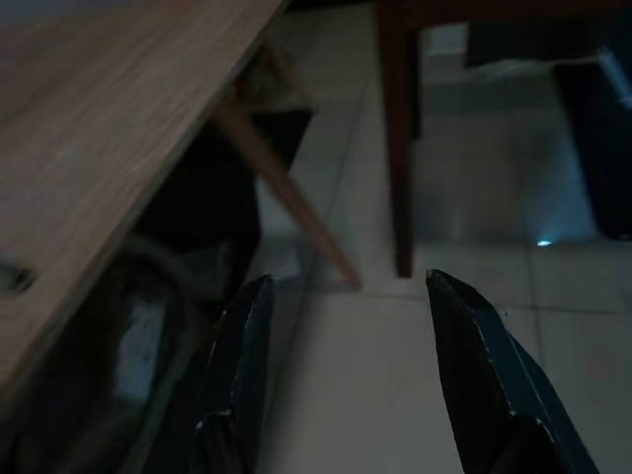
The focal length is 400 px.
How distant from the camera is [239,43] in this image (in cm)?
44.4

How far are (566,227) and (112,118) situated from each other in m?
0.991

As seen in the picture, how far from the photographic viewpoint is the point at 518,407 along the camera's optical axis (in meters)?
0.065

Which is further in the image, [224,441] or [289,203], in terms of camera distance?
[289,203]

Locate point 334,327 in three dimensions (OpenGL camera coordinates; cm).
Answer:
(3.4, -21.4, -92.5)

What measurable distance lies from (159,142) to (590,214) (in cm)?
102.2

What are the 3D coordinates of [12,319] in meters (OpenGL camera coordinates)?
(-0.173, -0.048, -0.223)

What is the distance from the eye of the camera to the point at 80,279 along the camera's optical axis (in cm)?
23.5

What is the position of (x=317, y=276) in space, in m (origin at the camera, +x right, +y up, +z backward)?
(-0.006, -0.106, -1.041)

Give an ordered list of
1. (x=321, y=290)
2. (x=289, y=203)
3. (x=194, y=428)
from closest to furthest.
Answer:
(x=194, y=428) → (x=289, y=203) → (x=321, y=290)

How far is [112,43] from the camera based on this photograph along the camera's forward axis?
53.5cm

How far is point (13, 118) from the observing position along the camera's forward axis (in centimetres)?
42.0

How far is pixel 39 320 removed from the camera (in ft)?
0.716

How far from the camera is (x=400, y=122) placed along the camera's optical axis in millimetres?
655

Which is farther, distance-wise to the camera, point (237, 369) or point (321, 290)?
point (321, 290)

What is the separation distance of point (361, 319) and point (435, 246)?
0.902ft

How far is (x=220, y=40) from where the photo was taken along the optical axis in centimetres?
46.0

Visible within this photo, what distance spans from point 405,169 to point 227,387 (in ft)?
2.286

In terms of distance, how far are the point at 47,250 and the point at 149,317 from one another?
1.203ft

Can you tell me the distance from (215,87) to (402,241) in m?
0.577

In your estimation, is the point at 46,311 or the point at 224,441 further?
the point at 46,311

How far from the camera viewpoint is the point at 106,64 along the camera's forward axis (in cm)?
47.9

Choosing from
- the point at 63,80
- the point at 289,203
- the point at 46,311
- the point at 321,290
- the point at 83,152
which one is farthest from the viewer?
the point at 321,290
